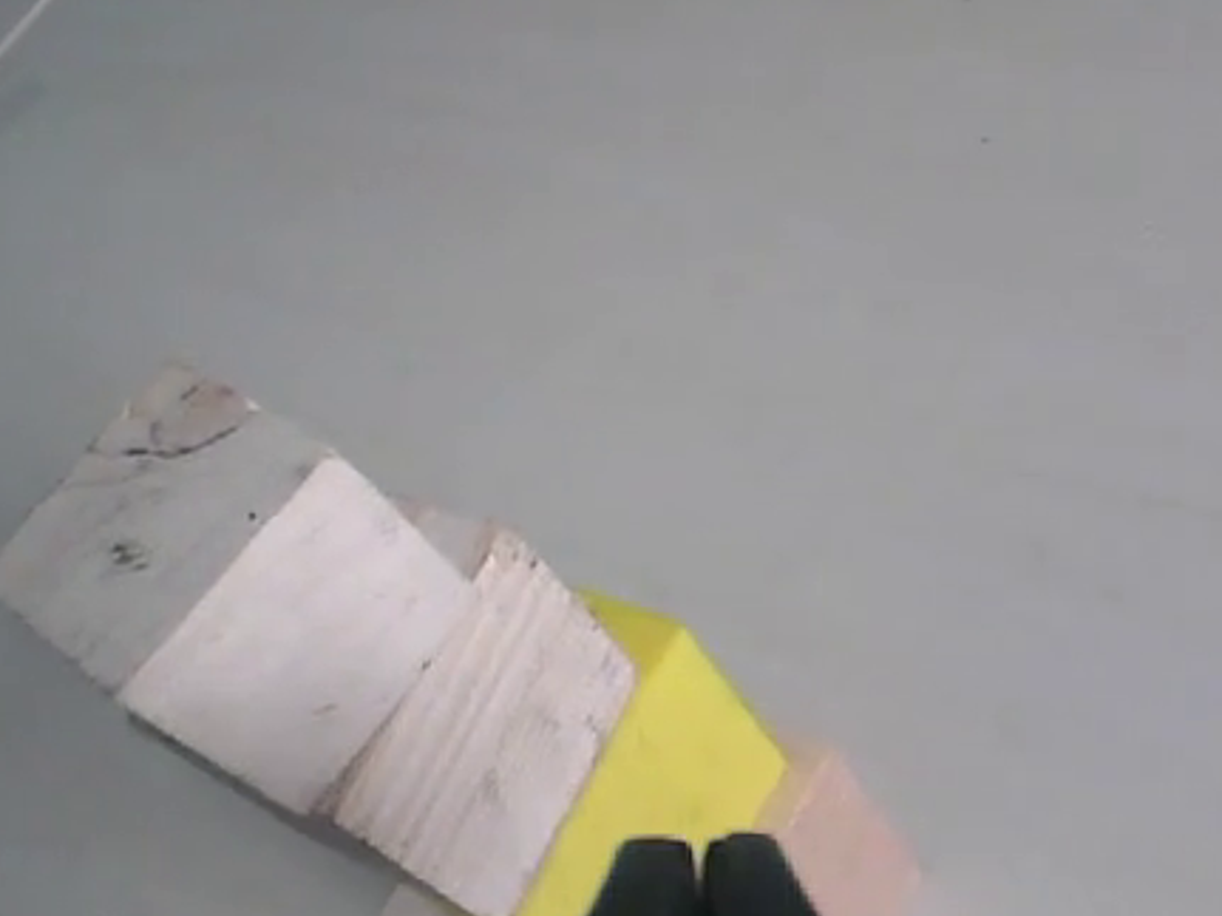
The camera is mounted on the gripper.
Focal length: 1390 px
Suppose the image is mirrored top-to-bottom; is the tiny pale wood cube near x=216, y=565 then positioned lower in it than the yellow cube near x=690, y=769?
Yes.
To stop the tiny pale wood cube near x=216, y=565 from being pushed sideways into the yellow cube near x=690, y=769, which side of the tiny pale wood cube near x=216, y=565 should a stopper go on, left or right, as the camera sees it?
Right.
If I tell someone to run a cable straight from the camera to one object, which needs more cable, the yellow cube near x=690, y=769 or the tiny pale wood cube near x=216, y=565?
The yellow cube.
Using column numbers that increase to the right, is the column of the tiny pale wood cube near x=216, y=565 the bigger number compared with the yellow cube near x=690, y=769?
No.
